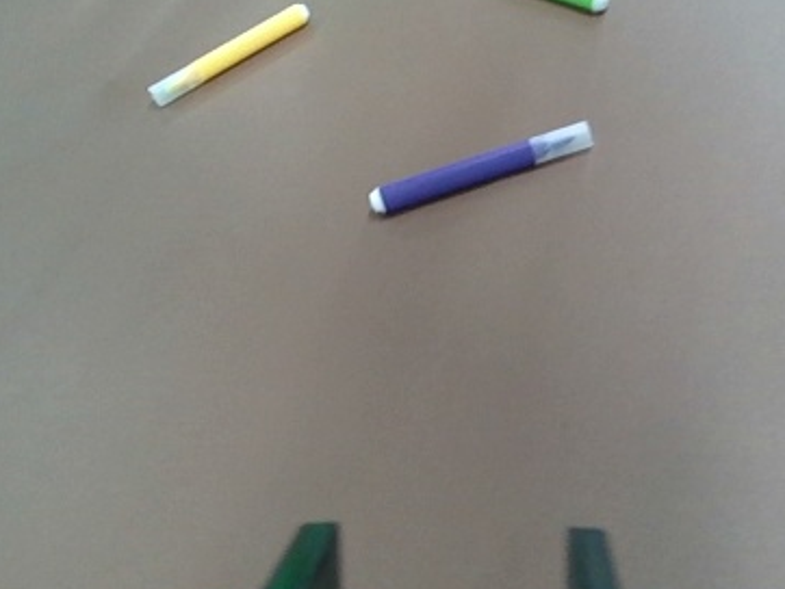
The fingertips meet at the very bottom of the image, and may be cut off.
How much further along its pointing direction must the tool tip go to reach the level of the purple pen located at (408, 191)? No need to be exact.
I'd say 33 centimeters.
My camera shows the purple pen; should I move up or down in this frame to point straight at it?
Head up to aim at the purple pen.
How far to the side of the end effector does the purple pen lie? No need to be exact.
My estimate is 5 centimeters left.
